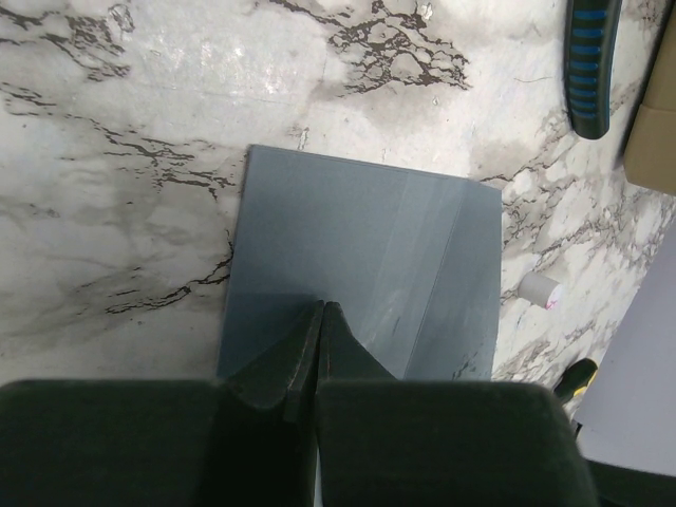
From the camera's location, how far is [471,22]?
14.7 centimetres

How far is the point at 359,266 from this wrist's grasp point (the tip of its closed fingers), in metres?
0.023

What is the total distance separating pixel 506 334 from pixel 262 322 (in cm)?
22.1

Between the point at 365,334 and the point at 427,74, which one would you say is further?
the point at 365,334

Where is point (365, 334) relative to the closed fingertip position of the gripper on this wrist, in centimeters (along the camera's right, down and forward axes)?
(1.7, 1.4, 3.0)

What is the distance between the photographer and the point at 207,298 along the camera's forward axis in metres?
0.122

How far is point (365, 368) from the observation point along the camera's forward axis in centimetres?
8.6

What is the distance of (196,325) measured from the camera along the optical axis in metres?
0.123

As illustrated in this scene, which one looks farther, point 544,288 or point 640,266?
point 640,266

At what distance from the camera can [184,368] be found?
0.413 ft

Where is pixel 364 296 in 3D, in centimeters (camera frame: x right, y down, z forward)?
(0.9, 1.5, 16.8)

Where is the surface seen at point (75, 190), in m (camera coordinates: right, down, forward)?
(-0.058, -0.015, 0.089)

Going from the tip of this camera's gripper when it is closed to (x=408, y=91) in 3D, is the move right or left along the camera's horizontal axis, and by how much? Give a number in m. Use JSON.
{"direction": "right", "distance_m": 0.029}

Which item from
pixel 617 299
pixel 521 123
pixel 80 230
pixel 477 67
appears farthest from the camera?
pixel 617 299

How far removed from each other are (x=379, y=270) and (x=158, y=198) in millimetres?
92

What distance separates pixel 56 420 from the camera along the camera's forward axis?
0.102 feet

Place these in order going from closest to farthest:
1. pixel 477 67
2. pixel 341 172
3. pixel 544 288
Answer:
pixel 341 172
pixel 477 67
pixel 544 288

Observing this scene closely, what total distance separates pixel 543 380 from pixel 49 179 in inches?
18.12

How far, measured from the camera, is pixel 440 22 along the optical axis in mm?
138

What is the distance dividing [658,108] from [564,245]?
0.106m

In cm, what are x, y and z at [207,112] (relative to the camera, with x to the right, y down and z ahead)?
(-3.3, -3.5, 10.0)

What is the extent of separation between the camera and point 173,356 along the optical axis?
4.79 inches

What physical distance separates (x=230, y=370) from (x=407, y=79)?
0.113m

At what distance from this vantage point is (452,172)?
0.177 meters

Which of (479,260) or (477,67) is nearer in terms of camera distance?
(477,67)

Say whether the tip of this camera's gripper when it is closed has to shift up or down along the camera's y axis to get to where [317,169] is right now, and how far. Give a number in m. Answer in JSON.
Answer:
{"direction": "up", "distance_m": 0.046}

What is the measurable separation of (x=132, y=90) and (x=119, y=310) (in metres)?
0.054
